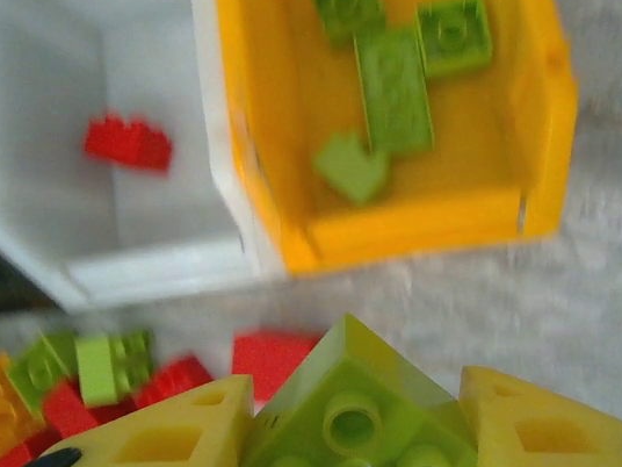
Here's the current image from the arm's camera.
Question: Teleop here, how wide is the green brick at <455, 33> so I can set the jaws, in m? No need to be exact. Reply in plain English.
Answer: The green brick at <455, 33>: about 0.03m.

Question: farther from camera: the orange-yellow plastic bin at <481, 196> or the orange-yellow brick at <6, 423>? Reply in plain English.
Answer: I think the orange-yellow brick.

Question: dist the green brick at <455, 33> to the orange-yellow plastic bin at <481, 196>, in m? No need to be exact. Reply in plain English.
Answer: About 0.09m.

